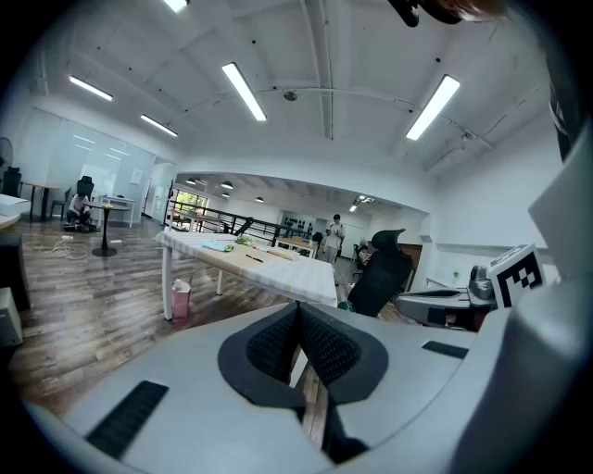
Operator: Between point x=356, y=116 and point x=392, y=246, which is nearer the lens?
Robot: point x=392, y=246
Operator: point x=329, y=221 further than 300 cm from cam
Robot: yes
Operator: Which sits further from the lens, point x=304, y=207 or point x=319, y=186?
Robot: point x=304, y=207
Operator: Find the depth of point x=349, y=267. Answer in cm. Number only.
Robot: 502
